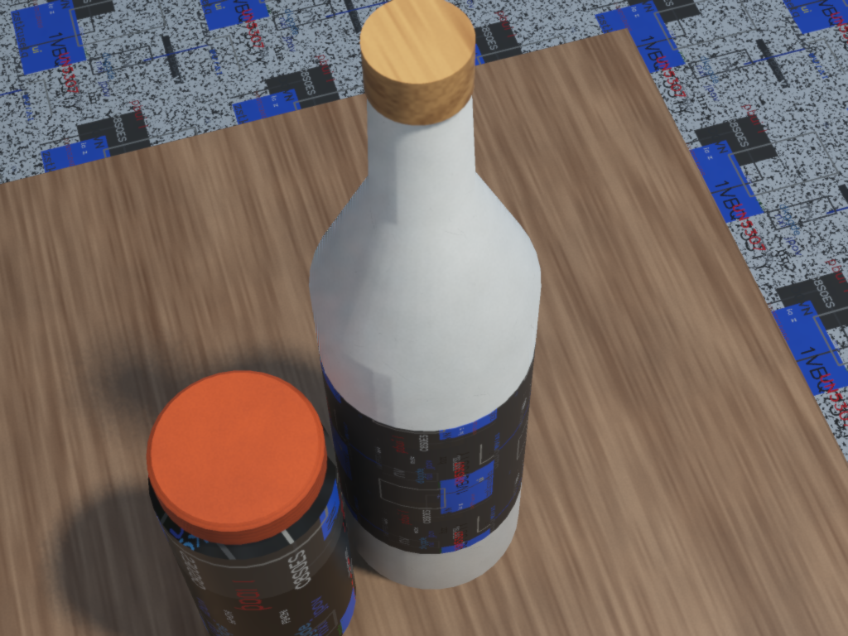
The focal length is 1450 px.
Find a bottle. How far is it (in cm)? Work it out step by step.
Pixel: (426, 316)
Edges: (310, 294), (539, 294)
Size in pixels = 539 - 310 = 229 px
Real size ≈ 7.4 cm
Distance = focal length × real size / size in pixels = 1450 × 7.4 / 229 = 46.9 cm
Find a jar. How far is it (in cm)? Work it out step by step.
Pixel: (252, 507)
Edges: (159, 523), (340, 494)
Size in pixels = √((340 - 159)² + (523 - 494)²) = 183 px
Real size ≈ 6.3 cm
Distance = focal length × real size / size in pixels = 1450 × 6.3 / 183 = 49.9 cm
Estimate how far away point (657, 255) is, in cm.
69.9
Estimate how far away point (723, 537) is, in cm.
62.4
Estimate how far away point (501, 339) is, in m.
0.46
